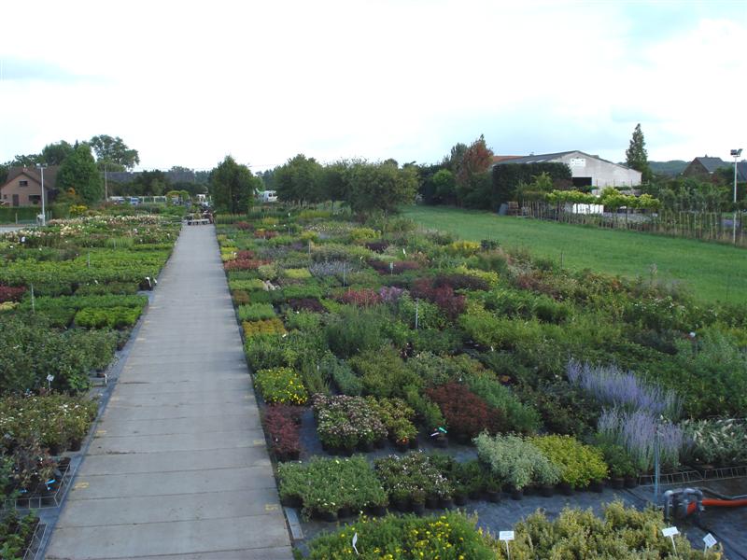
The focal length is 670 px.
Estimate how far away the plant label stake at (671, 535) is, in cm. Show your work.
Edge pixels: (662, 529), (676, 554)
Physical span ≈ 21.6 cm
Span in pixels = √((676 − 662)² + (554 − 529)²) = 29 px
Depth = focal length × physical span ÷ span in pixels = 670 × 21.6 ÷ 29 = 499.0 cm
